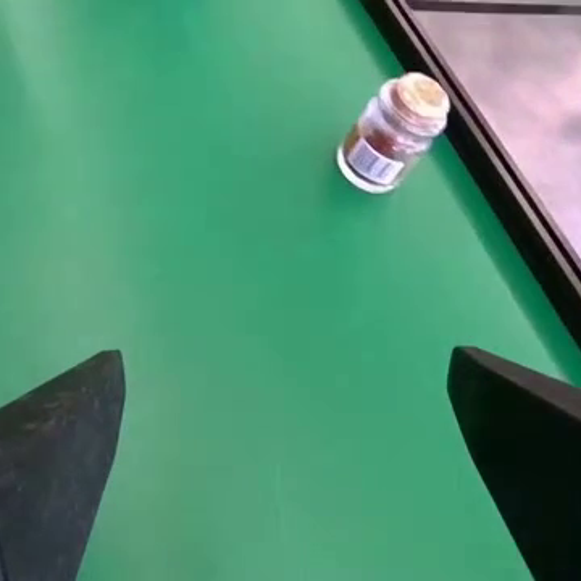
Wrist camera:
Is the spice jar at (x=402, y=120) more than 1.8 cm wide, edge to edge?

Yes

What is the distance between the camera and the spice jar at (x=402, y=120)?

About 26.3 cm from the camera.

